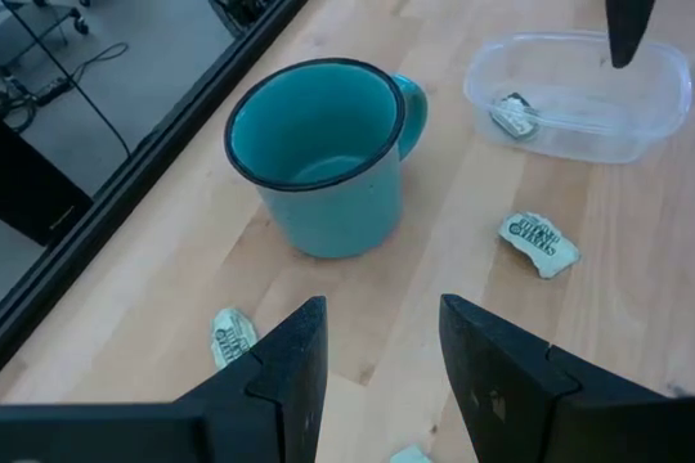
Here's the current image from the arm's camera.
Along its longest axis, how long is the packet?
[A] 1.9 inches
[B] 2.9 inches
[C] 1.3 inches
A

Hey, how wide's the teal mug?
[A] 4.4 inches
[B] 40.4 inches
[C] 19.2 inches
[D] 9.2 inches
A

Next: the packet or the teal mug, which is closer to the camera?
[A] the teal mug
[B] the packet
B

How distant is the teal mug at pixel column 327, row 153 from the packet at pixel column 534, row 241?
[A] 14.1 inches
[B] 6.6 inches
[C] 9.7 inches
B

